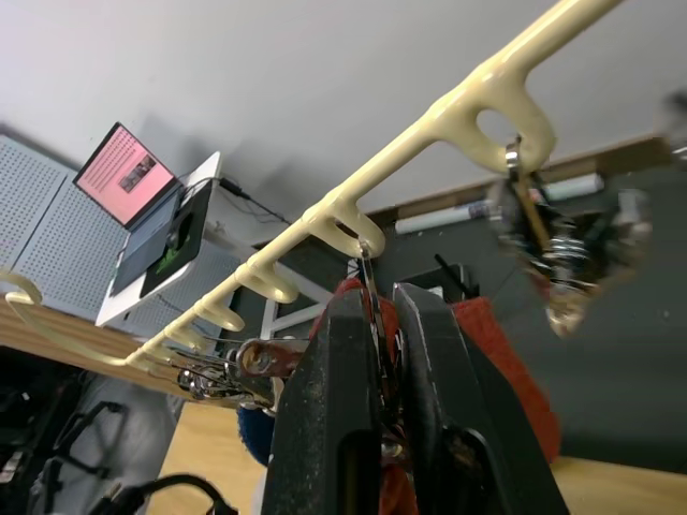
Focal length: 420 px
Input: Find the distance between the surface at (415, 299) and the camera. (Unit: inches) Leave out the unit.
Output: 3.4
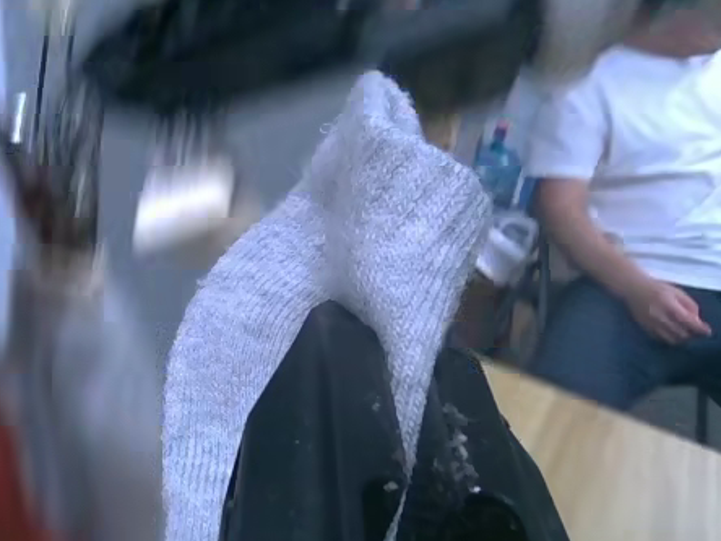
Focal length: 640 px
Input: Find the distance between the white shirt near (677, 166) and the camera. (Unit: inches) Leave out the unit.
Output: 42.3
